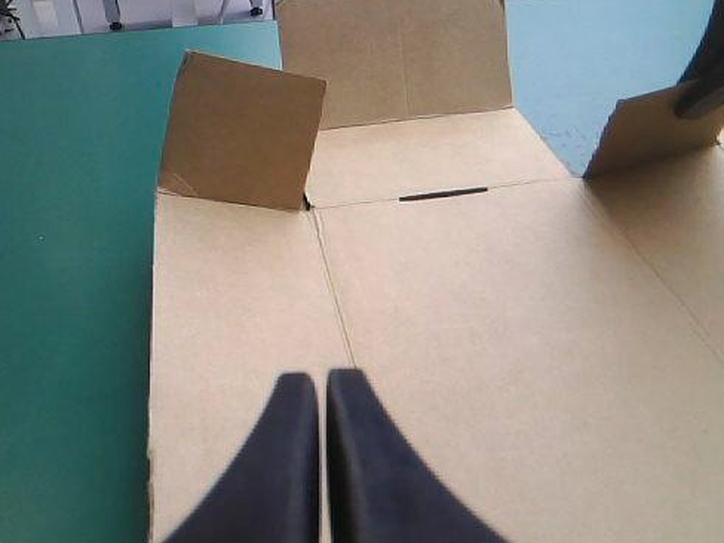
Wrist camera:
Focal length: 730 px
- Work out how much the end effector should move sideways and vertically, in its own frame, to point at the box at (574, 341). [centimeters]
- 13.1 centimeters to the right, 11.0 centimeters down.
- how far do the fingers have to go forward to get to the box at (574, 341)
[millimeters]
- 223 millimeters.
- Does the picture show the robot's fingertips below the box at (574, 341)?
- Yes.
